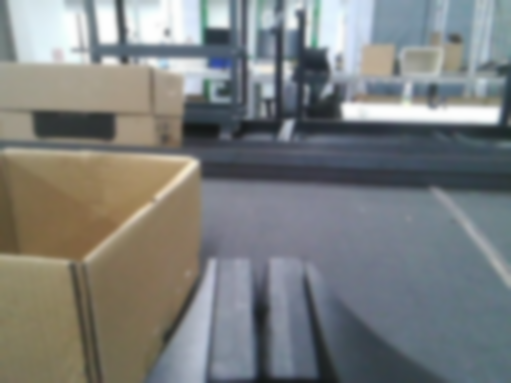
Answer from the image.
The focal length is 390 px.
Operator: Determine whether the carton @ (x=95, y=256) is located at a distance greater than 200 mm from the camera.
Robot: Yep.
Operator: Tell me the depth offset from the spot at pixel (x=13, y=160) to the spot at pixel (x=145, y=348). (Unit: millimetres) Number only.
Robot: -184
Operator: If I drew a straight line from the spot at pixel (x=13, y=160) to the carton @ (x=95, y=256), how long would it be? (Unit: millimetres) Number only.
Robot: 408
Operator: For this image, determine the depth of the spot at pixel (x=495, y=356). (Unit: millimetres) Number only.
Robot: 468
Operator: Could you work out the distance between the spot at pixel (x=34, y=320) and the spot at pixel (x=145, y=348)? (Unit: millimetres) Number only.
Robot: 157
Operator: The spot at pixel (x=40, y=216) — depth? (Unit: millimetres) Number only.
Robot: 637
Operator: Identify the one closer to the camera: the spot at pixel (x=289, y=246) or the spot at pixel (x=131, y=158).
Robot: spot at pixel (x=131, y=158)
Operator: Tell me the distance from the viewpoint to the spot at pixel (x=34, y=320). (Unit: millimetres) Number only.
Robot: 298
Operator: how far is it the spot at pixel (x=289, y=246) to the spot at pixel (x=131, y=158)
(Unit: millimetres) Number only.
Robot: 322
